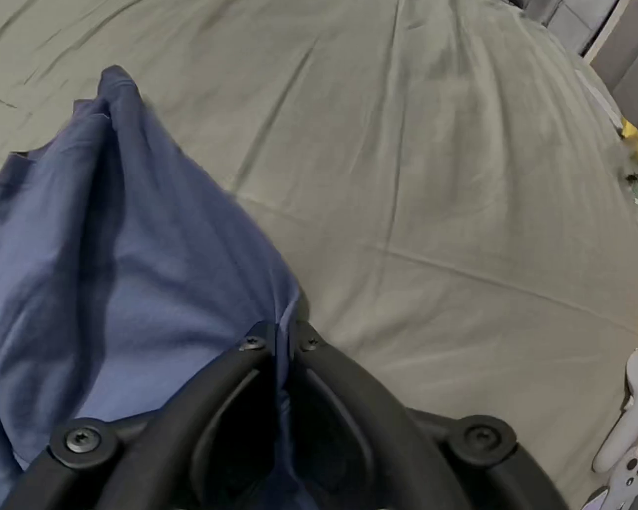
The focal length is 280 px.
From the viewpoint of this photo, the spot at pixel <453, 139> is 158 mm away.
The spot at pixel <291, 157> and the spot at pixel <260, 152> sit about 15 mm from each other.
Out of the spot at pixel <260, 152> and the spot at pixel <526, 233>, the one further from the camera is the spot at pixel <526, 233>.
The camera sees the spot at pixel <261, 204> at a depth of 120 mm.
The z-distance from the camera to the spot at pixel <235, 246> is 110 mm.
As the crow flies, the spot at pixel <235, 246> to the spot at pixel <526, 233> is 171 mm.
